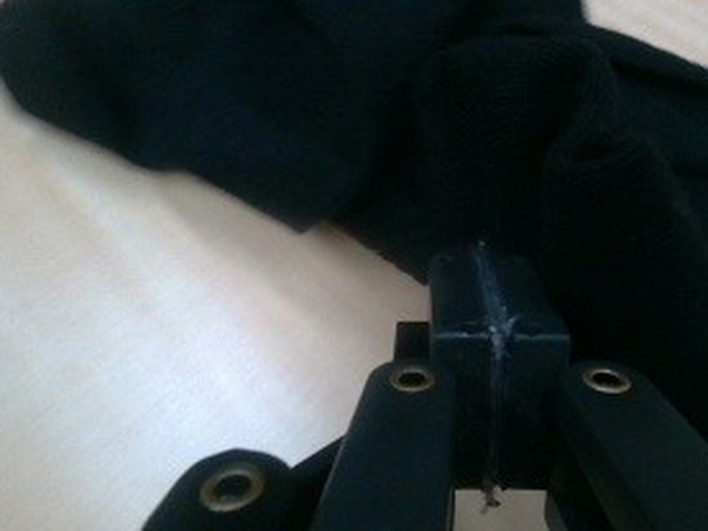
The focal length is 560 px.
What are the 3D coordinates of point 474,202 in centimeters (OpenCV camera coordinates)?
(2.4, -1.2, 10.8)

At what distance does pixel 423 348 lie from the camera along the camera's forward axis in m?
0.086

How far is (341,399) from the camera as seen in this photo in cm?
12.1

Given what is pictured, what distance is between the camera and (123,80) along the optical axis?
0.497 ft

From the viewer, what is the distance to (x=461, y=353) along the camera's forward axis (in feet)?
0.247

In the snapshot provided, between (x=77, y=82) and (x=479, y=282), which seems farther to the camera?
(x=77, y=82)

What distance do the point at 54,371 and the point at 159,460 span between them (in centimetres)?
3.5

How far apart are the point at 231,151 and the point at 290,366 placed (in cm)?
5.2

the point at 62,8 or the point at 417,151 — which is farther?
the point at 62,8

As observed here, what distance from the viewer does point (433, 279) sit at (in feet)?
0.298

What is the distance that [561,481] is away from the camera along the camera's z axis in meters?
0.073

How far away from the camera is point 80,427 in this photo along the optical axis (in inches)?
5.13

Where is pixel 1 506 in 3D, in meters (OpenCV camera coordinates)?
(-0.074, 0.052, 0.127)

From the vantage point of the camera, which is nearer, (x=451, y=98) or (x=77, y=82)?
(x=451, y=98)

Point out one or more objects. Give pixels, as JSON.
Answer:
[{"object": "cloth", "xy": [594, 192]}]

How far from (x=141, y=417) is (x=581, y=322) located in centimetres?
9.6

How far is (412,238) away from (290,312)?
35 millimetres

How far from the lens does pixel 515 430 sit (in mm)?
77
